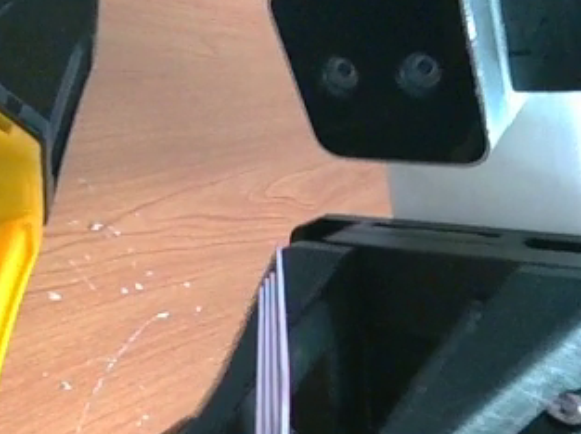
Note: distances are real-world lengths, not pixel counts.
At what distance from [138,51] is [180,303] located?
0.174 m

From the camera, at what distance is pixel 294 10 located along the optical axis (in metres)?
0.148

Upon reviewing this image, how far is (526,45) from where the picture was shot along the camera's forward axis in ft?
0.449

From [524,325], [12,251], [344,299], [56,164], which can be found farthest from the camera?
[56,164]

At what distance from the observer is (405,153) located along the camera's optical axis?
0.155 m

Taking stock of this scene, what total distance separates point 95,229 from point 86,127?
63mm

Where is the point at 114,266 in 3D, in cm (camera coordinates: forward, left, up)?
(41.4, 10.2, -2.9)

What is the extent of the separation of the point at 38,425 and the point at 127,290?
4.04 inches

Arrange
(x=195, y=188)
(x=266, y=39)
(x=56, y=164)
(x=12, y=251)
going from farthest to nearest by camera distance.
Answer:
(x=266, y=39)
(x=195, y=188)
(x=56, y=164)
(x=12, y=251)

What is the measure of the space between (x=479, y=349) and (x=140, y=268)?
332 millimetres

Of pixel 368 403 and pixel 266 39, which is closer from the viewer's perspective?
pixel 368 403

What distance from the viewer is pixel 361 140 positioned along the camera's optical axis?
0.524 ft

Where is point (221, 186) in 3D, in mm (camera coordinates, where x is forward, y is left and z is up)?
(533, 50, 21)

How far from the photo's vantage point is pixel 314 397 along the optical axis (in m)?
0.159

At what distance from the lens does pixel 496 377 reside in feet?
0.389

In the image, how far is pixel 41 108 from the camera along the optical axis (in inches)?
13.76

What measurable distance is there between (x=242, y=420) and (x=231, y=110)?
1.524 feet

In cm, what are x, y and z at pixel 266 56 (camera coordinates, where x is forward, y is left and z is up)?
(65.3, 2.2, 13.8)

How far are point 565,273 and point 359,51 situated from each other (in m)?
0.057

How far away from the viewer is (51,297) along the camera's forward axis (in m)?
0.368

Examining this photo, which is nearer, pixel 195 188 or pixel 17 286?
pixel 17 286

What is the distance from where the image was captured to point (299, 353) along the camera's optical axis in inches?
5.62

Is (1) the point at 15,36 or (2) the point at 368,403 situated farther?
(1) the point at 15,36
